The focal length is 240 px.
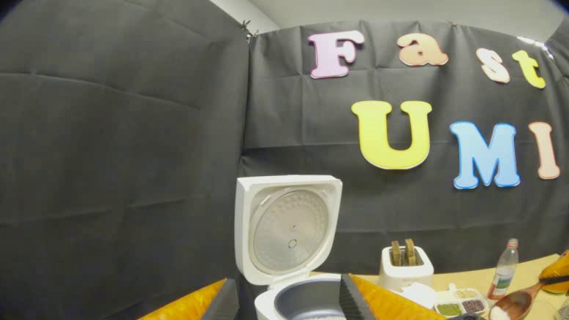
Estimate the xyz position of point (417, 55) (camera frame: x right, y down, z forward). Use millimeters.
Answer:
(679, -626, 951)

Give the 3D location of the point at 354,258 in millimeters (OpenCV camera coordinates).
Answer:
(302, 473, 887)

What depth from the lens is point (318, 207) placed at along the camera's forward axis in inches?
19.85

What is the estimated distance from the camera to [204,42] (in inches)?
37.74

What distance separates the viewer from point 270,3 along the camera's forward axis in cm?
250.4

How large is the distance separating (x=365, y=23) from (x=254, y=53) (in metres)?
0.70

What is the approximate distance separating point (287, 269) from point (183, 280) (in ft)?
1.78

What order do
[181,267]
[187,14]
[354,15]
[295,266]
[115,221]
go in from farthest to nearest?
[354,15]
[187,14]
[181,267]
[115,221]
[295,266]

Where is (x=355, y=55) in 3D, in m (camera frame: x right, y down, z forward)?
(0.365, -0.621, 1.065)

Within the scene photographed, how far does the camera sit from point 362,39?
42.13 inches

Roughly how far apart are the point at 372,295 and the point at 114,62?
87.5 cm

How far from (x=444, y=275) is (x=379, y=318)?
34.56 inches

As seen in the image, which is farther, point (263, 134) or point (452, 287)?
point (263, 134)

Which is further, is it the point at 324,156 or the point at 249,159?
the point at 249,159

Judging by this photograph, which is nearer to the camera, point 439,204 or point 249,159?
point 439,204

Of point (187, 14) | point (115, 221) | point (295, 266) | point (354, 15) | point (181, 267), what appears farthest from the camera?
point (354, 15)

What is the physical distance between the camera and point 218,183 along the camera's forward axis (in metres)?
1.00

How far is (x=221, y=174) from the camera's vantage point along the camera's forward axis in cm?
102.9

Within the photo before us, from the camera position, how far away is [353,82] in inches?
40.82

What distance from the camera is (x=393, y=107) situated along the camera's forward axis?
95.0cm

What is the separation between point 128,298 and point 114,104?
72.5 cm

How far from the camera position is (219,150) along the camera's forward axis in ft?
3.38

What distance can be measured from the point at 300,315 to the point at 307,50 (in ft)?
4.35
